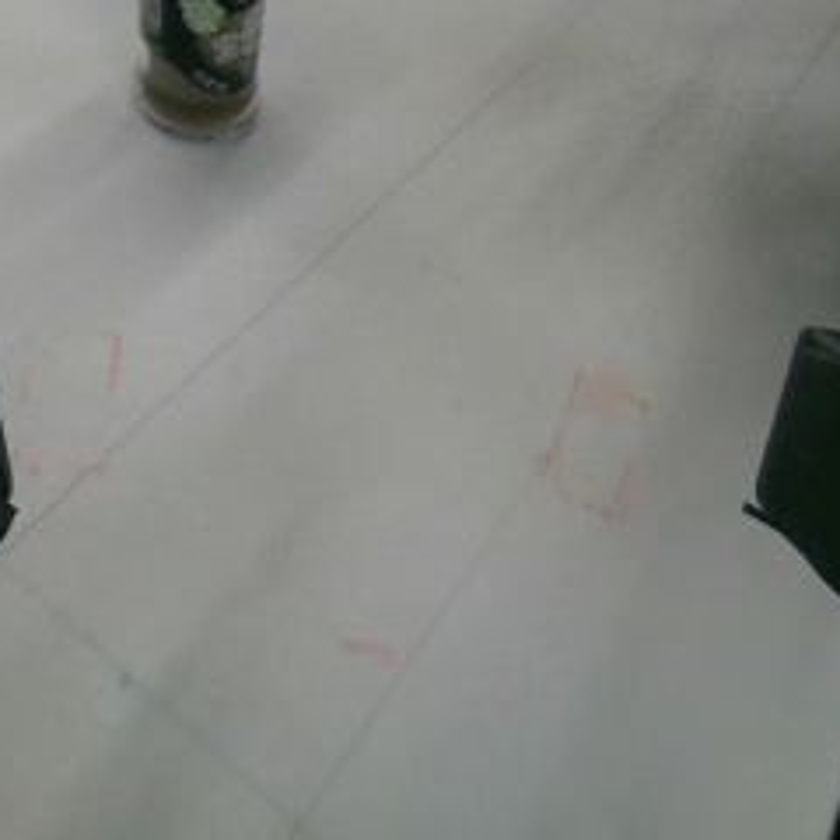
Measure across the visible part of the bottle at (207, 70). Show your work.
Real size ≈ 3.4 cm
Edges: (141, 70), (253, 70)
Size in pixels = 253 - 141 = 112 px
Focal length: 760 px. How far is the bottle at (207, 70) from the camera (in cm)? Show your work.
Distance = focal length · real size / size in pixels = 760 · 3.4 / 112 = 23.1 cm
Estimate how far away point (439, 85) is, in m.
0.288
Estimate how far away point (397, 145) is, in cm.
26.8
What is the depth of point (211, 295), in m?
0.223
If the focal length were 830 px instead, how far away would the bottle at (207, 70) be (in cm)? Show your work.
Distance = focal length · real size / size in pixels = 830 · 3.4 / 112 = 25.2 cm
